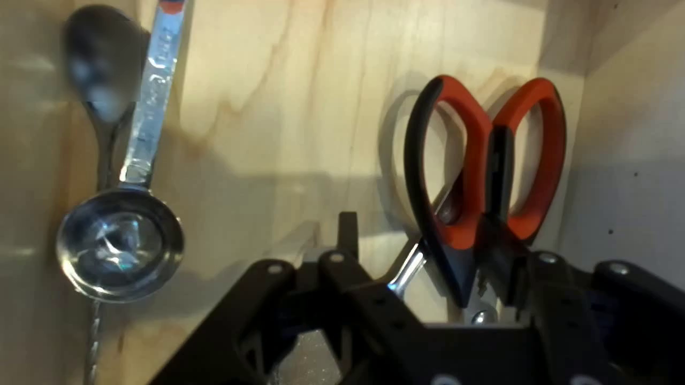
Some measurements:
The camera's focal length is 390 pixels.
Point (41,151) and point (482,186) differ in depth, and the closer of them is point (41,151).
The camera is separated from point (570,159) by 9.0 in.
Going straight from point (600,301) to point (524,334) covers 1.5 in.
